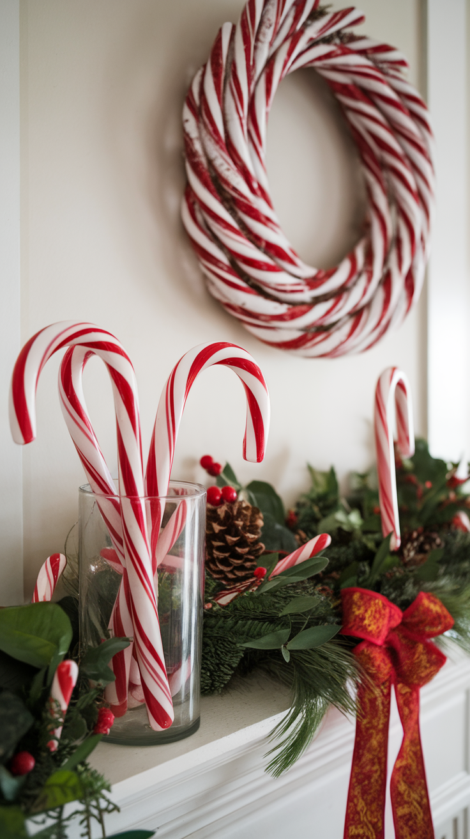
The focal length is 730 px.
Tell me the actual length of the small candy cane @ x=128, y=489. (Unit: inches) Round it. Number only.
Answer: 9
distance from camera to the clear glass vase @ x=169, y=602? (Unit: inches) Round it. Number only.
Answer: 17
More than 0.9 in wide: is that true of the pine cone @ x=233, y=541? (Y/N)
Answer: Y.
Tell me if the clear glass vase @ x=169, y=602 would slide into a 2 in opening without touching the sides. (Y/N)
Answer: N.
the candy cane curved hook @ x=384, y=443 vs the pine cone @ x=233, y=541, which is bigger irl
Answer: candy cane curved hook
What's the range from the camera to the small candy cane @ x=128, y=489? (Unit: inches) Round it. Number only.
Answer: 17
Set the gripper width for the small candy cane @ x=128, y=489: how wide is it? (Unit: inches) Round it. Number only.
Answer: 3
